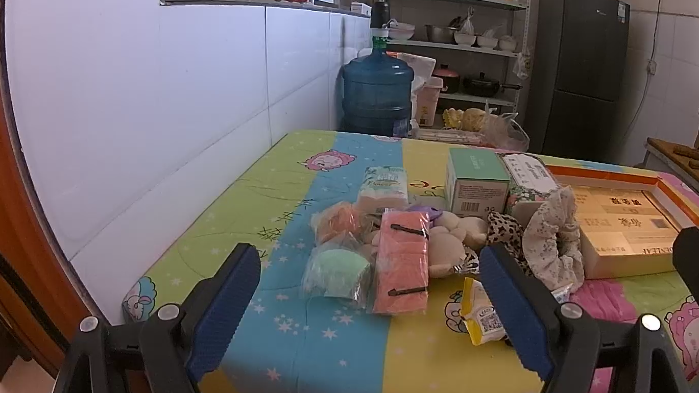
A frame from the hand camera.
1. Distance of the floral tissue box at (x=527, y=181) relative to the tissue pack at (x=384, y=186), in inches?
6.8 inches
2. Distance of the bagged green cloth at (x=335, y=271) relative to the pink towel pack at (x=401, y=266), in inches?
2.2 inches
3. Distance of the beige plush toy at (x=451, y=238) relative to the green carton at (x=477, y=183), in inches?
3.3 inches
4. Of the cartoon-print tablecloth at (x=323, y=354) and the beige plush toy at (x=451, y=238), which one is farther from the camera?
The beige plush toy
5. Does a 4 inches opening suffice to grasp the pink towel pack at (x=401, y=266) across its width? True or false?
True
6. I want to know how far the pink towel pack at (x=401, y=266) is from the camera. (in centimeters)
25.3 centimeters
